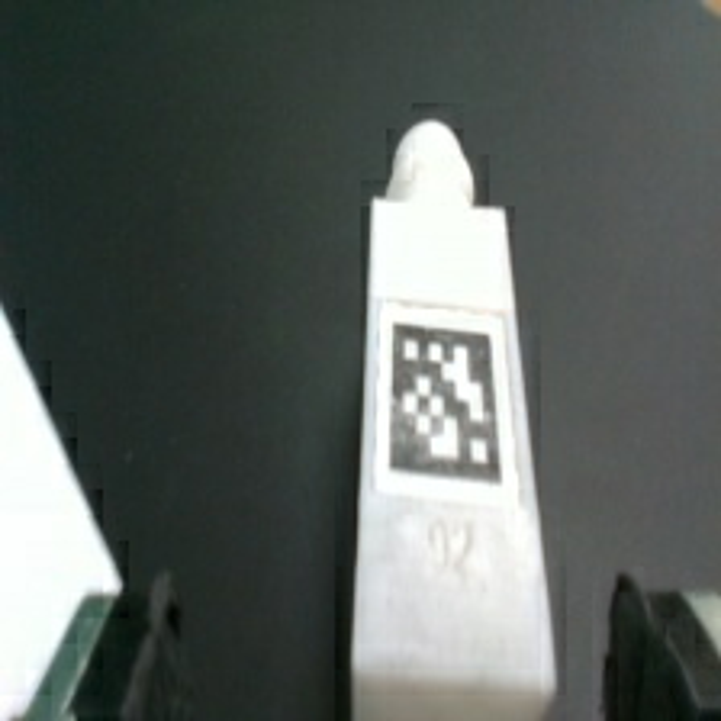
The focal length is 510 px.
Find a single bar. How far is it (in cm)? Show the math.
Pixel: (436, 484)
Edges: (365, 421), (526, 421)
Apparent size = 526 - 365 = 161 px
Real size: about 3.0 cm
Distance = focal length * real size / apparent size = 510 * 3.0 / 161 = 9.5 cm
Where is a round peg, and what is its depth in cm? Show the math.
Pixel: (436, 152)
Edges: (393, 158), (467, 166)
Apparent size = sqrt((467 - 393)^2 + (166 - 158)^2) = 74 px
Real size: about 1.9 cm
Distance = focal length * real size / apparent size = 510 * 1.9 / 74 = 13.1 cm
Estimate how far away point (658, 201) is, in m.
0.163
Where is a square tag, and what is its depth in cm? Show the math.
Pixel: (442, 403)
Edges: (378, 400), (510, 400)
Apparent size = 510 - 378 = 132 px
Real size: about 2.5 cm
Distance = focal length * real size / apparent size = 510 * 2.5 / 132 = 9.7 cm
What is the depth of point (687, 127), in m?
0.178
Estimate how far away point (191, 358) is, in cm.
13.7
